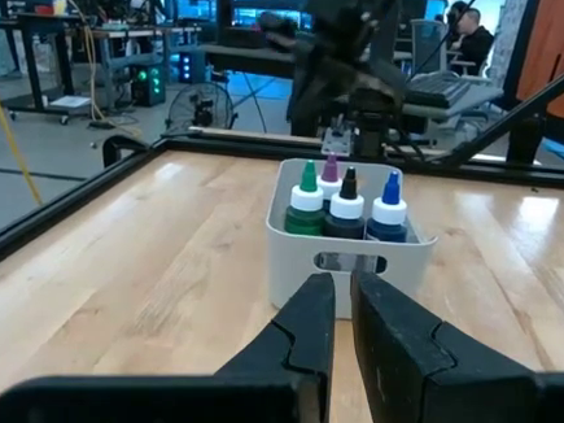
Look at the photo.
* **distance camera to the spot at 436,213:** 57.9 centimetres
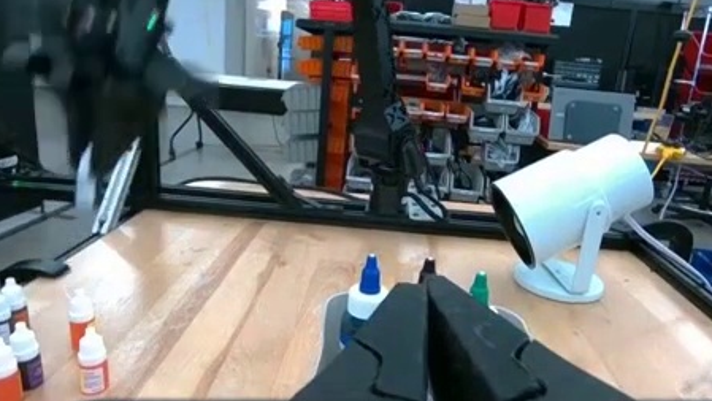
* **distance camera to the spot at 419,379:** 6.3 centimetres
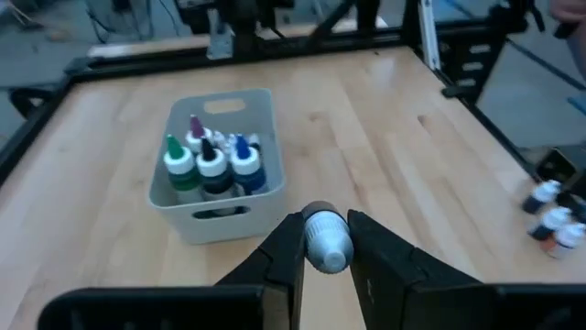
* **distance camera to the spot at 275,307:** 4.3 centimetres
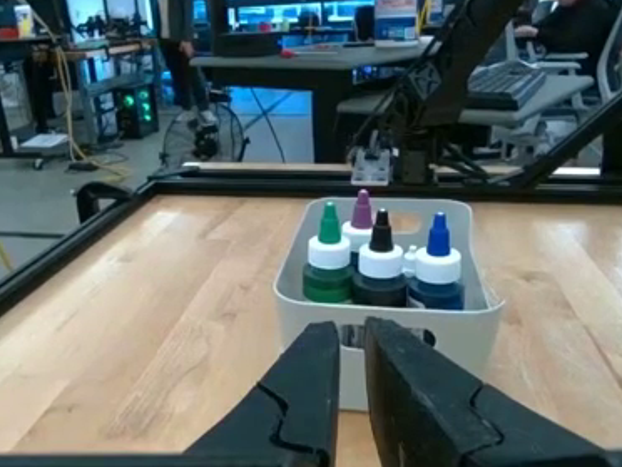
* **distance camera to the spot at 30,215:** 322.0 centimetres
